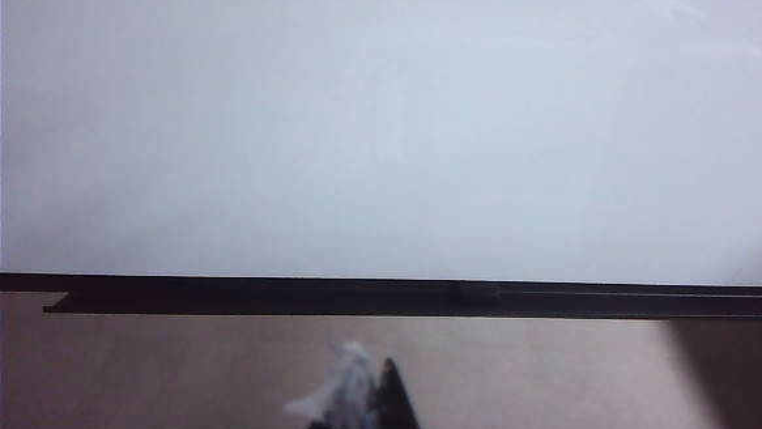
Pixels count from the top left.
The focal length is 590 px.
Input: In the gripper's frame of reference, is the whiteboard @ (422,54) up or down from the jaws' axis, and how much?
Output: Down 0.062 m.
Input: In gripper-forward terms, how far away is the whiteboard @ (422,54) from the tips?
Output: About 0.317 m.
